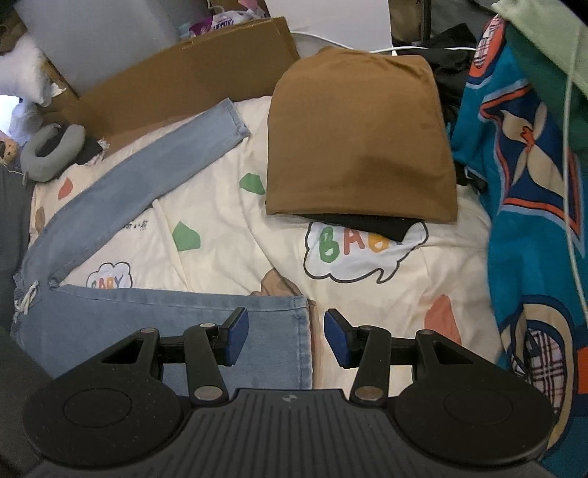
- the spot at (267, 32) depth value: 41.6 centimetres
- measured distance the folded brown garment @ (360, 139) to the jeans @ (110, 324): 53.3 centimetres
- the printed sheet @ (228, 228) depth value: 43.6 centimetres
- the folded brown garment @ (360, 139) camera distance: 33.7 centimetres
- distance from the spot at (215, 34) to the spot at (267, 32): 12.8 centimetres
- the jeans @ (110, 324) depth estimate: 42.0 centimetres
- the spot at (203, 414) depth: 4.8 centimetres
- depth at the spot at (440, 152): 31.9 centimetres
